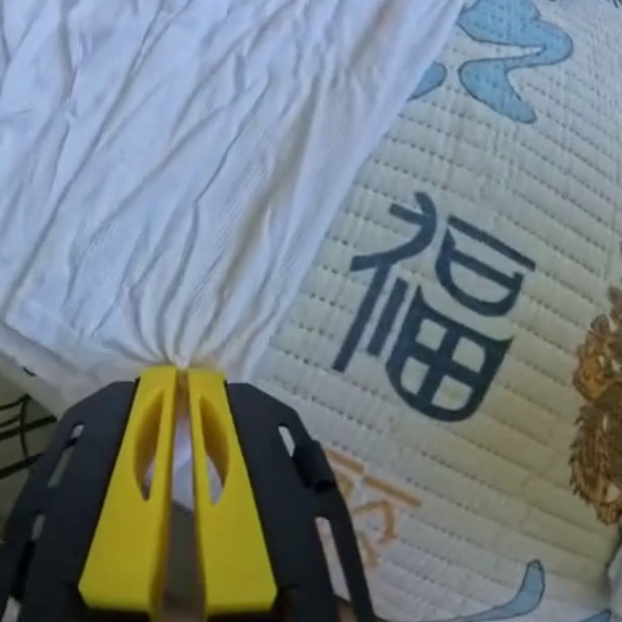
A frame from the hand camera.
What's the depth to the point at (153, 387)? Reply in plain English.

Estimated at 9.6cm.

What distance separates the point at (312, 397) from the camera? Reply in plain English.

Maybe 13.3cm.

What is the depth value of the point at (110, 53)? Reply in plain English.

Somewhere near 14.9cm.

